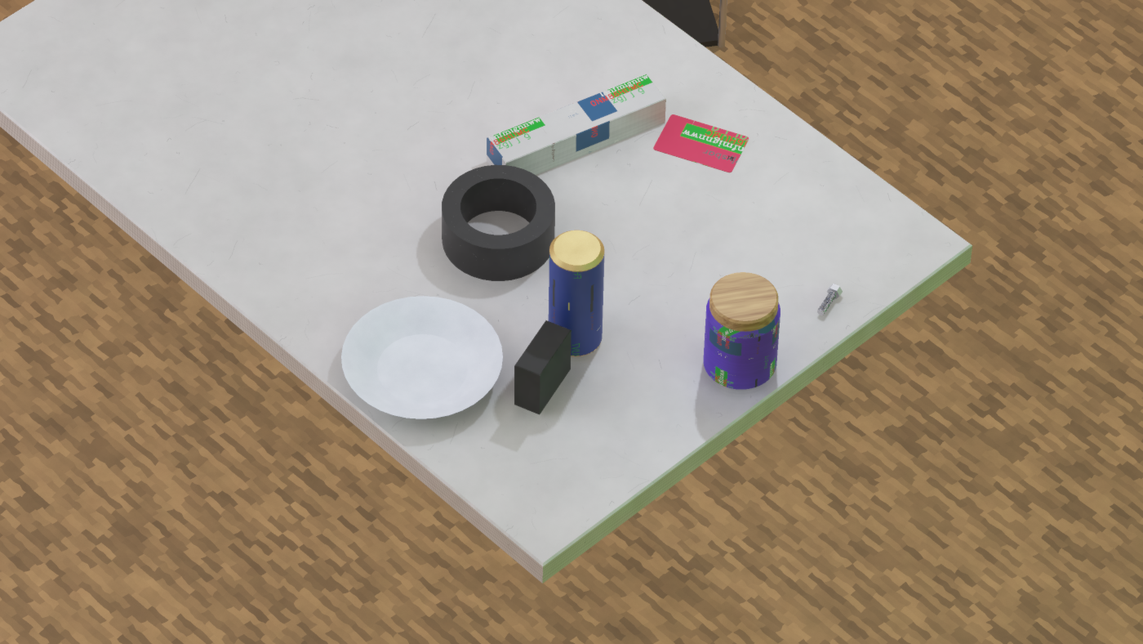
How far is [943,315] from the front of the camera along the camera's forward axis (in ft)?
17.944

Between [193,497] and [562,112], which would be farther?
[193,497]

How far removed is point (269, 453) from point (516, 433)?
1.088 m

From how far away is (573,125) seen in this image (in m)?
4.487

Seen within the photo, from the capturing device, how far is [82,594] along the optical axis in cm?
516.7

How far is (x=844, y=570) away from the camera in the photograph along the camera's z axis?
5206 mm

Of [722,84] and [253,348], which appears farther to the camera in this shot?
[253,348]

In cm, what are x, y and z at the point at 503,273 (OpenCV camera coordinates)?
(-6.8, -4.8, 438.8)

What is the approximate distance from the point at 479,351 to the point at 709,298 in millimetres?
233

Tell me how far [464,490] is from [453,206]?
327mm

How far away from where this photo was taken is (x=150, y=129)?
452.6 centimetres

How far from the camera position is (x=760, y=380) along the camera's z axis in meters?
4.299

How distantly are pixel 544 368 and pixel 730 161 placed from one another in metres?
0.383

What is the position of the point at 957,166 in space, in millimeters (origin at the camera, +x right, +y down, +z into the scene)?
(491, -198, 5634)

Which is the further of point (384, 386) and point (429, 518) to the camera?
point (429, 518)

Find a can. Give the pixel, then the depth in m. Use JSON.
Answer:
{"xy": [577, 288], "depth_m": 4.252}

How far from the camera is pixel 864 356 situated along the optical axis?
17.793 ft

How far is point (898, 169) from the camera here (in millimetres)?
5629
